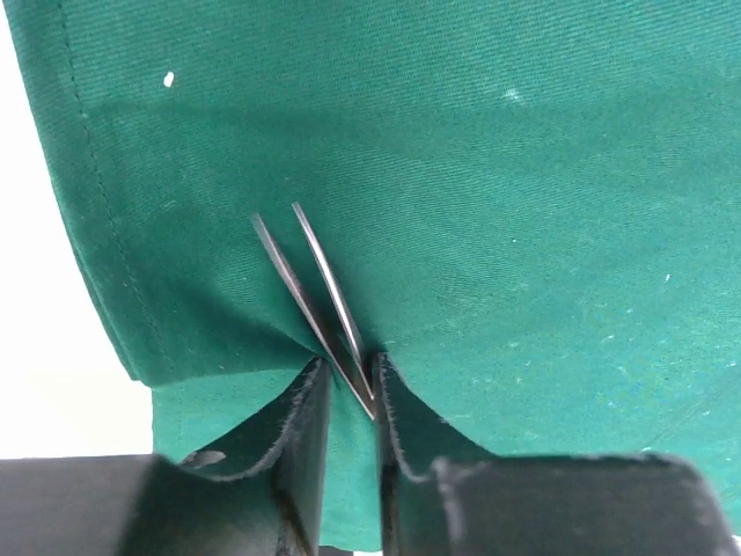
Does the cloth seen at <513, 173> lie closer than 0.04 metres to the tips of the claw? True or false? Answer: false
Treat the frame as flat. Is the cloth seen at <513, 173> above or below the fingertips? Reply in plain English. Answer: The cloth seen at <513, 173> appears above the fingertips in the frame.
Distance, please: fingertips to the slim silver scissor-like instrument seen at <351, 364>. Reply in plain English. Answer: The gap between the jaw tips and the slim silver scissor-like instrument seen at <351, 364> is about 0.2 inches.
